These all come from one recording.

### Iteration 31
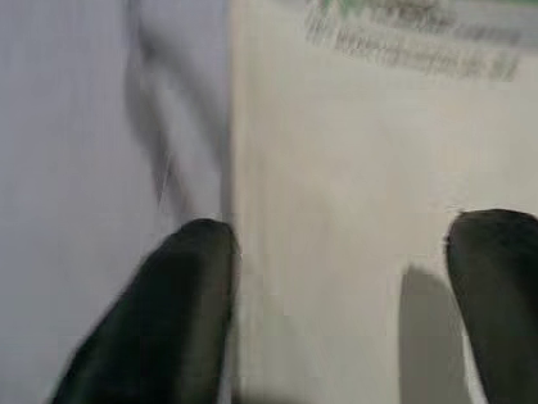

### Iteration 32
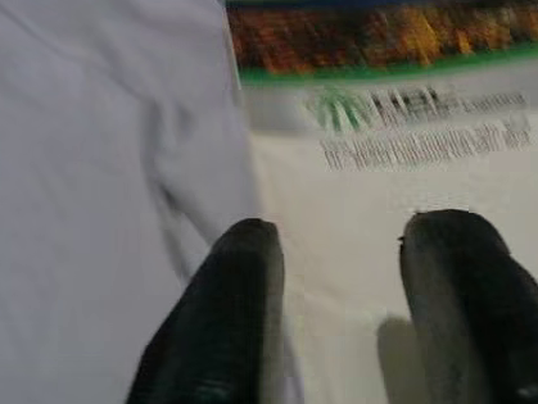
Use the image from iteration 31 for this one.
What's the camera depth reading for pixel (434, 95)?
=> ~149 mm
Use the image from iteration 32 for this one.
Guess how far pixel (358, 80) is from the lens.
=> ~215 mm
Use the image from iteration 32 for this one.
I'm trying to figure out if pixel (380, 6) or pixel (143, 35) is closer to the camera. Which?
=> pixel (380, 6)
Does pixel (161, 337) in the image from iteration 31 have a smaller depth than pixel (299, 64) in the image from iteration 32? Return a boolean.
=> true
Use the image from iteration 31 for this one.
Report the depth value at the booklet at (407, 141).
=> ~140 mm
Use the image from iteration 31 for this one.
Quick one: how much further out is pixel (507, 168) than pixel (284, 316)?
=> ~21 mm
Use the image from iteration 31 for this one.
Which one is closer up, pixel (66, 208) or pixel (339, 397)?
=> pixel (339, 397)
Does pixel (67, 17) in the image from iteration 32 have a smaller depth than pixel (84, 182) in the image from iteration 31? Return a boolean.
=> false
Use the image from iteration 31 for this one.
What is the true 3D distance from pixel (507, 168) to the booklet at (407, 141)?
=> ~29 mm
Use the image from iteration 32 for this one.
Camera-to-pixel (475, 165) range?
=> ~170 mm
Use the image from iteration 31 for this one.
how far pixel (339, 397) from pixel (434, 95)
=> ~90 mm
